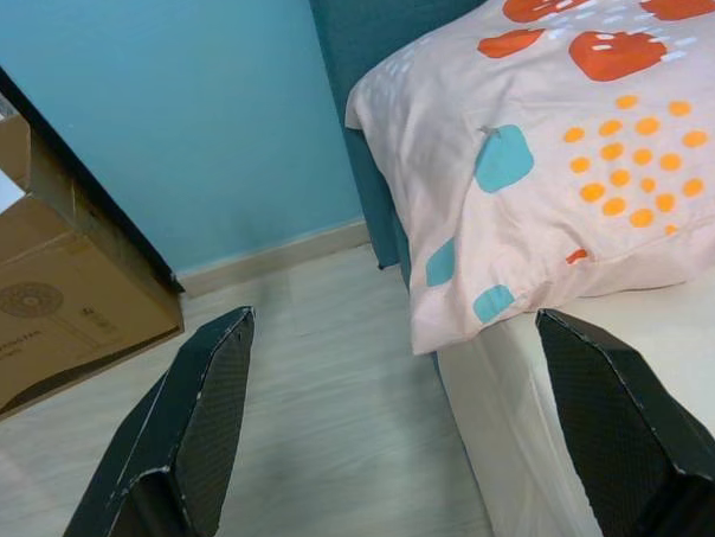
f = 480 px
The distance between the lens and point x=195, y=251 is 0.929 meters.
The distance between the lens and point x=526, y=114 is 0.364 meters.
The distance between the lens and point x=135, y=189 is 0.796 meters.
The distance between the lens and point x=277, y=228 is 0.935 meters.
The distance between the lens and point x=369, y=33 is 0.574 meters.
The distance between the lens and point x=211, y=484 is 0.079 meters.
